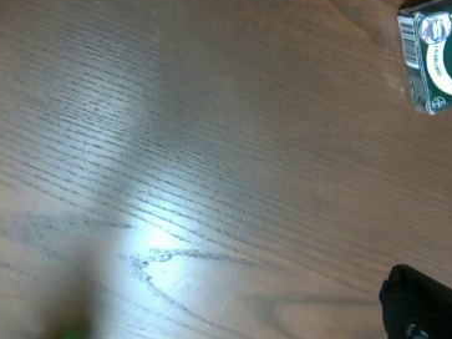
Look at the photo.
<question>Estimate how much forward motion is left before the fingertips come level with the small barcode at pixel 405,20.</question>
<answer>0.173m</answer>
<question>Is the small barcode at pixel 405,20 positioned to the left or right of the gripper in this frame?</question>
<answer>Right</answer>
